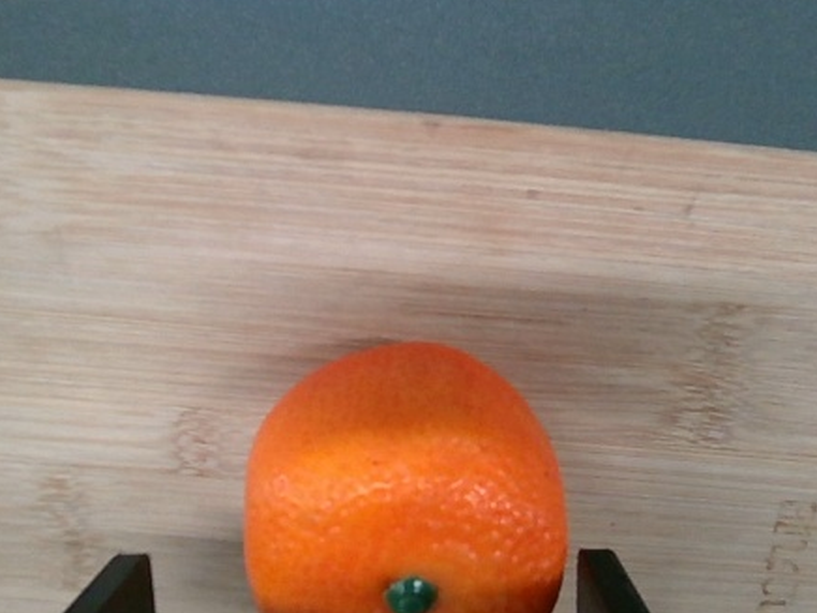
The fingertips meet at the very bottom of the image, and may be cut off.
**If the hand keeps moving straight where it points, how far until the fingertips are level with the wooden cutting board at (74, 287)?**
Something like 0.012 meters.

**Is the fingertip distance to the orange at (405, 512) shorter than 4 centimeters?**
nope

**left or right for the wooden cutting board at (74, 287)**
Left for the wooden cutting board at (74, 287).

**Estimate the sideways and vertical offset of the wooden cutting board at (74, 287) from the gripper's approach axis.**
The gripper should go 0.070 meters to the left and 0.070 meters up.

